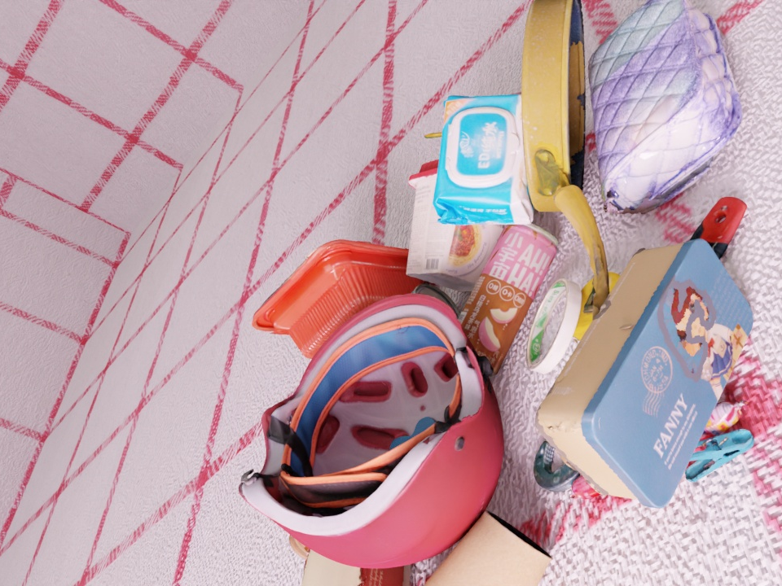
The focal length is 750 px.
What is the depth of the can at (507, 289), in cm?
72.3
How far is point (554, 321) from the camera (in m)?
0.648
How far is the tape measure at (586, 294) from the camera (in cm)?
63.0
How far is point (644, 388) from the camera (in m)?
0.456
